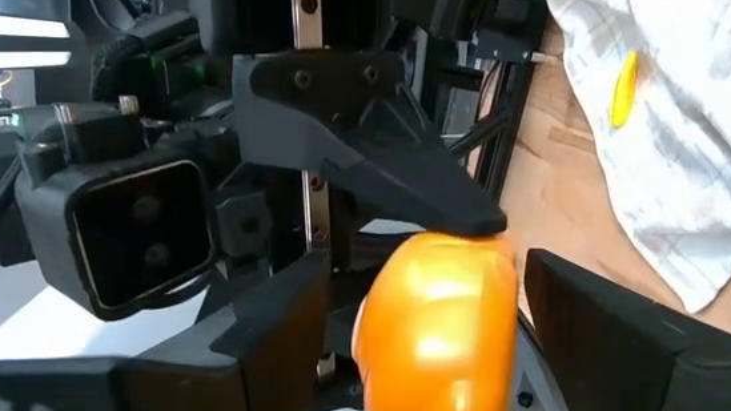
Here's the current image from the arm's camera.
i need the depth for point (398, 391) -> 3.4 inches, roughly.
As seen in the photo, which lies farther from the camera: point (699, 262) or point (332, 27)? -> Point (699, 262) is the farther one.
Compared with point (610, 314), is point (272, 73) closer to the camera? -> no
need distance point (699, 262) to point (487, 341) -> 11.9 inches
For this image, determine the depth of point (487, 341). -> Close to 3.2 inches.
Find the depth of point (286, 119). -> The depth is 5.0 inches.
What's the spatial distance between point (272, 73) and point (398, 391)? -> About 3.6 inches.
